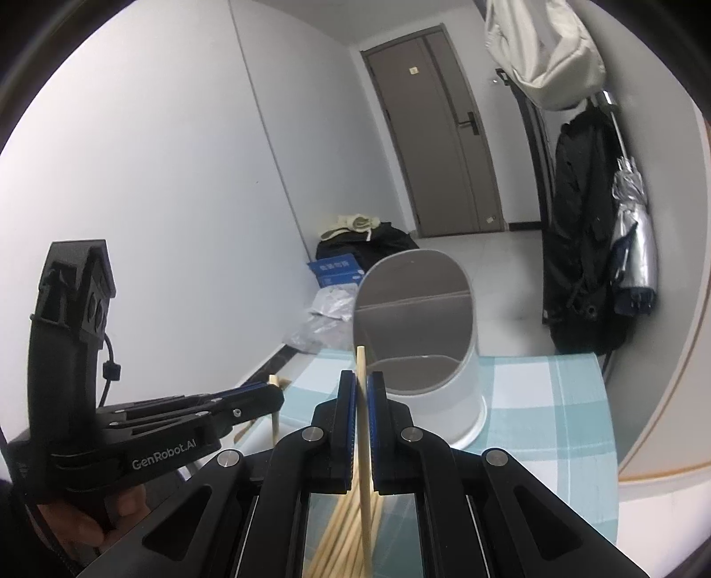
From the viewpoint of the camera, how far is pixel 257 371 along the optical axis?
1140 millimetres

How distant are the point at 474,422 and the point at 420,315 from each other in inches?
4.74

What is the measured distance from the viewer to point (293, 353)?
51.52 inches

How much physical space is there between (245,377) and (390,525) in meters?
1.068

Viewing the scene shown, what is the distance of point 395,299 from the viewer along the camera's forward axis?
0.872 feet

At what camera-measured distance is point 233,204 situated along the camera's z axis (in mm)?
1035

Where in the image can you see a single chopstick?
(361, 360)

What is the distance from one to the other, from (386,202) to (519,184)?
1169 mm

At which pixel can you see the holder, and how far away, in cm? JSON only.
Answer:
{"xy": [417, 337], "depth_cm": 24.6}

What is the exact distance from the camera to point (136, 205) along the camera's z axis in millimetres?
676

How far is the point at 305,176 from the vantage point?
1.407 meters

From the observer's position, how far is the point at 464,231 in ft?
7.749

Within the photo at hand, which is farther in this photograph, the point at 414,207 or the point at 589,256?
the point at 414,207

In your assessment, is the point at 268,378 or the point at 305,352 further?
the point at 305,352

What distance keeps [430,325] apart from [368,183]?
199.7 cm

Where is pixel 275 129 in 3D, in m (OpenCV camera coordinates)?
(-0.464, -0.954, 1.191)

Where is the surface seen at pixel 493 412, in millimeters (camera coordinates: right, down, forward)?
(144, 115, 263)

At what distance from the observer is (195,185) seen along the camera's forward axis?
2.864ft

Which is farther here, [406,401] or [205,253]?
[205,253]
